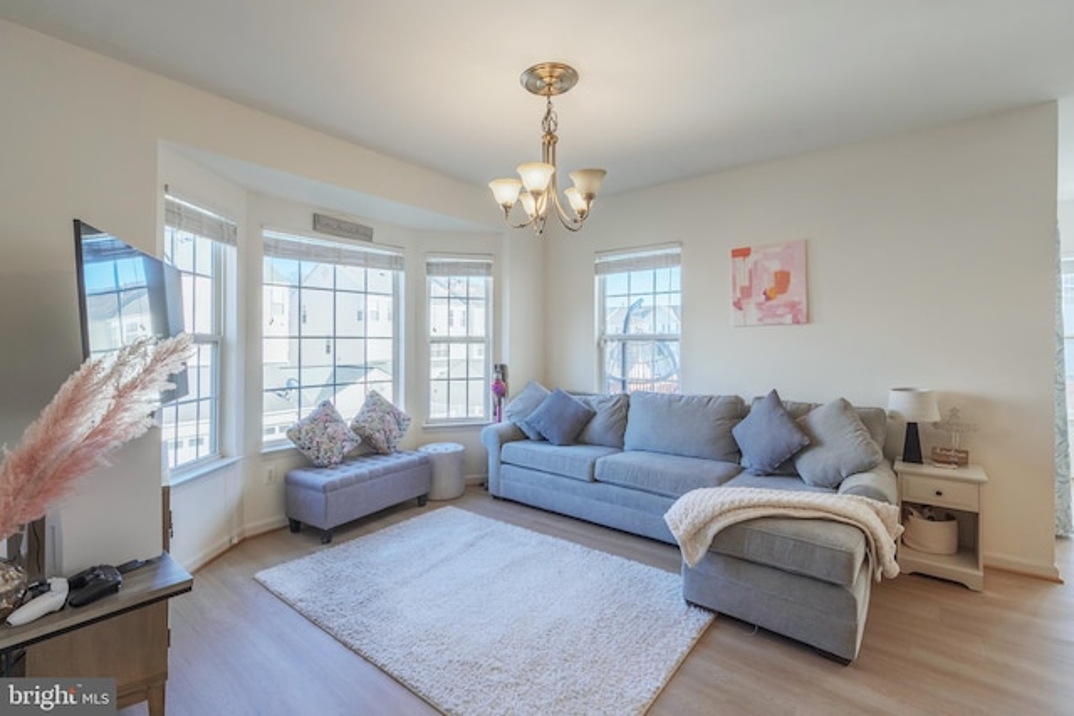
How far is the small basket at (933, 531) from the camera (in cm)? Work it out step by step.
Edge pixels: (903, 532), (958, 532)
True span parallel to the image plane ~ 32.5 cm
Span in pixels = 958 - 903 = 55 px
Focal length ~ 470 px
Distance = focal length * true span / span in pixels = 470 * 32.5 / 55 = 277.7 cm
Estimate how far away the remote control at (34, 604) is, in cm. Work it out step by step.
Edge pixels: (7, 616), (69, 591)
True span parallel to the image plane ~ 18.8 cm
Span in pixels = sqrt((69 - 7)**2 + (616 - 591)**2) = 67 px
Distance = focal length * true span / span in pixels = 470 * 18.8 / 67 = 131.9 cm
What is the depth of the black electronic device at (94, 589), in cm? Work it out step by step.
Edge pixels: (67, 597), (121, 574)
True span parallel to the image plane ~ 18.3 cm
Span in pixels = sqrt((121 - 67)**2 + (597 - 574)**2) = 59 px
Distance = focal length * true span / span in pixels = 470 * 18.3 / 59 = 145.8 cm
